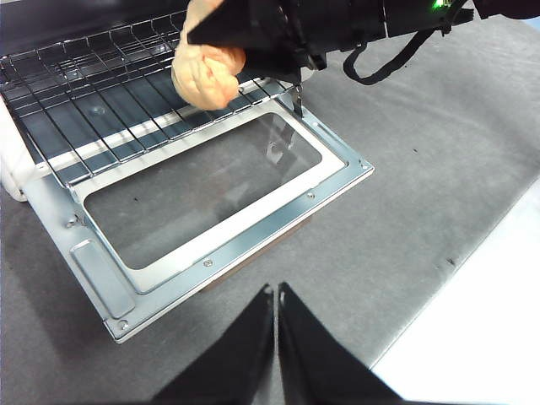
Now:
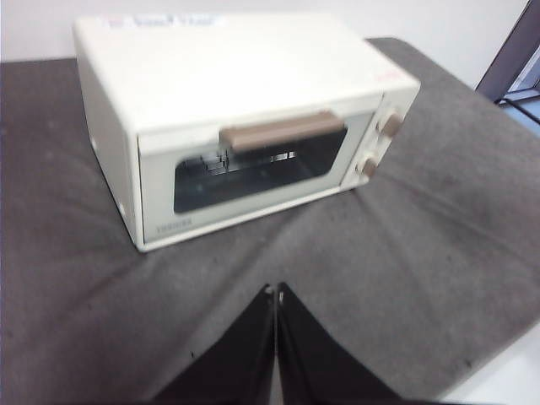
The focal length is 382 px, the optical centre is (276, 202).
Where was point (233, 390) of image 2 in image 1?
on the gripper
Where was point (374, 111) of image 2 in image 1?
out of view
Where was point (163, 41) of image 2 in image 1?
out of view
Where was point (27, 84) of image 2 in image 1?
out of view
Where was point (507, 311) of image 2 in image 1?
[484, 196]
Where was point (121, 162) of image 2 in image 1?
out of view
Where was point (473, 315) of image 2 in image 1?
[449, 207]
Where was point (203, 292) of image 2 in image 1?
[128, 244]
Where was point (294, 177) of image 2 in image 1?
hidden
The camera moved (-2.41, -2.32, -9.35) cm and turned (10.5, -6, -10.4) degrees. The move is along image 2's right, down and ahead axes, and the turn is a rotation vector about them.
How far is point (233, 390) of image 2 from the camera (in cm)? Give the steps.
Same point in image 1: it moves with the camera, so can't triangulate
Estimated depth ≈ 6.8 cm
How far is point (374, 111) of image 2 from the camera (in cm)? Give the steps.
Same point in image 1: out of view, so can't triangulate
Estimated depth ≈ 47.3 cm
